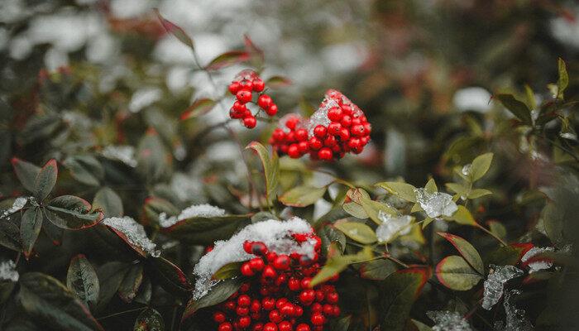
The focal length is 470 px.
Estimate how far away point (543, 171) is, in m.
0.284
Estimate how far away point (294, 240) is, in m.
0.223
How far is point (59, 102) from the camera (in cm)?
33.2
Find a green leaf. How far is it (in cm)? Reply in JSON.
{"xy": [207, 228], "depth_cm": 24.3}
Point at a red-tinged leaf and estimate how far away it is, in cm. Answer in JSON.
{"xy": [466, 251], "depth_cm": 22.4}
